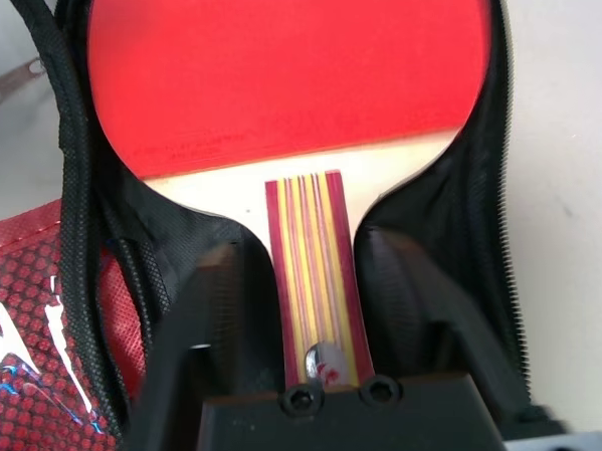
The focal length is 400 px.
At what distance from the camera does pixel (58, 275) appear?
Close to 5.0 in.
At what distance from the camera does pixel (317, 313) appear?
Close to 4.0 in.
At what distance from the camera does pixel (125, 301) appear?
Close to 5.0 in.
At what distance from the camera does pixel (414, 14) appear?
Close to 4.9 in.
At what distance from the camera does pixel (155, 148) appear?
Close to 4.6 in.
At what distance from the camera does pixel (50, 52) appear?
Close to 5.3 in.
